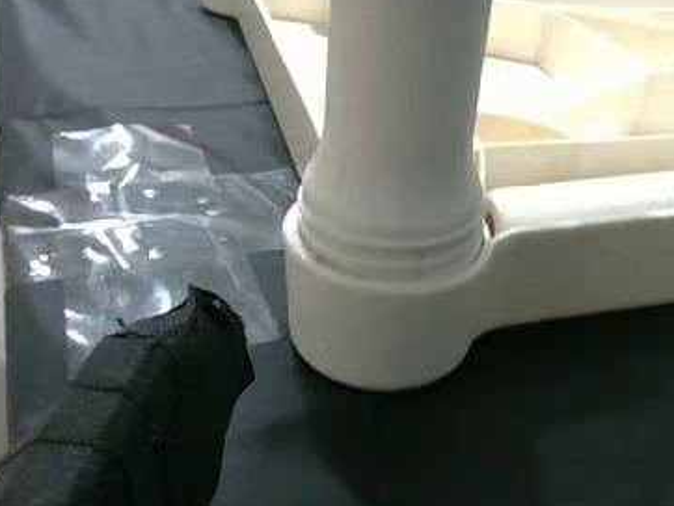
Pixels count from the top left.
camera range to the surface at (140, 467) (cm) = 7
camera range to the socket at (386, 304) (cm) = 17
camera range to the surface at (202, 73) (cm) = 36
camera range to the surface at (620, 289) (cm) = 20
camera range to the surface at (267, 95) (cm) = 34
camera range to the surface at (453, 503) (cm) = 16
